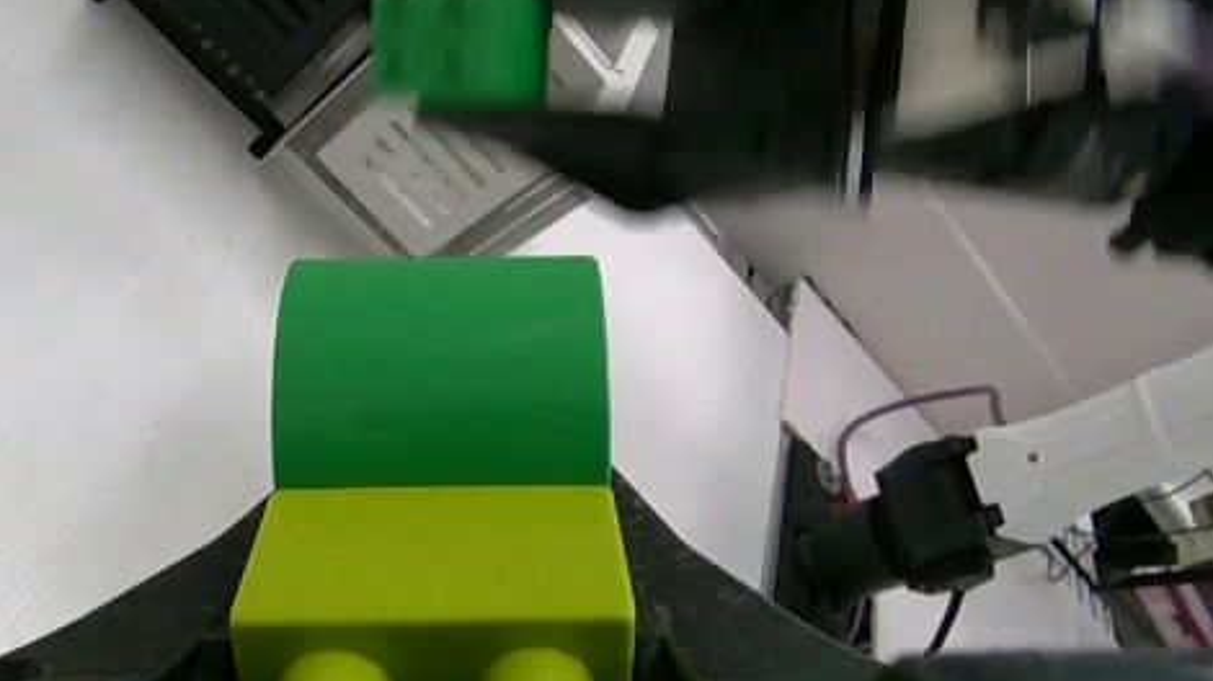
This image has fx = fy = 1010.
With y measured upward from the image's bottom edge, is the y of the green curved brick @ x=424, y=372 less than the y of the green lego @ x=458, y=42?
yes

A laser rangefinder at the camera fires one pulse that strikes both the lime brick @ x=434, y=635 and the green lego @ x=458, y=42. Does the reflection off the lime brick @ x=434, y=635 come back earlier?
yes

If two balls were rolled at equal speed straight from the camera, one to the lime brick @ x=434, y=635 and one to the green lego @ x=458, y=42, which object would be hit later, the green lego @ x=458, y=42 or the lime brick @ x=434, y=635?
the green lego

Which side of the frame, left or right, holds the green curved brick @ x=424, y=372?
left

